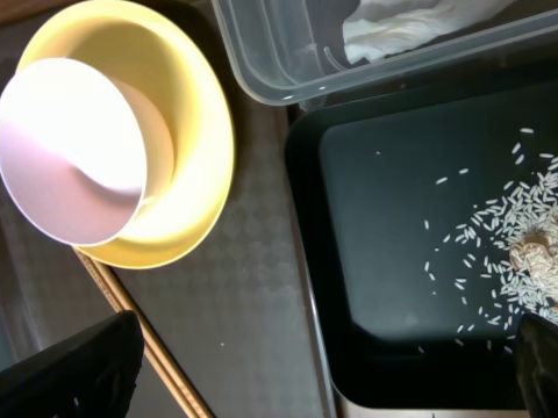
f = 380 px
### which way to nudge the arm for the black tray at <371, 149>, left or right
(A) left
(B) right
B

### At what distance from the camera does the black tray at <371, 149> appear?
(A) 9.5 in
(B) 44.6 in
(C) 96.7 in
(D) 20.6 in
A

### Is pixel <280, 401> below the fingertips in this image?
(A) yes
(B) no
A

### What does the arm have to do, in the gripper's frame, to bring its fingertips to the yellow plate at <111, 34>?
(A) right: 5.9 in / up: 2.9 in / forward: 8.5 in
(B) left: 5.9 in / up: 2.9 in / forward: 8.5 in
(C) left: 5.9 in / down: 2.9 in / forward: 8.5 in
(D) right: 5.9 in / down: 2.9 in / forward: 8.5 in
B

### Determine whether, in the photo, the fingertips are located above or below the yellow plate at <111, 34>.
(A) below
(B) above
A

